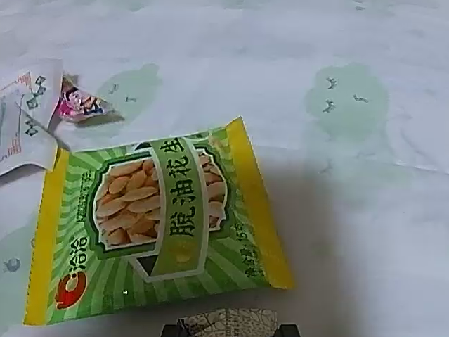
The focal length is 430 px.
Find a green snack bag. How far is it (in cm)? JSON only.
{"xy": [155, 221], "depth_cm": 15.1}
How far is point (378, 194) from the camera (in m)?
0.170
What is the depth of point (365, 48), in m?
0.250
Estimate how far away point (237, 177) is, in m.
0.165
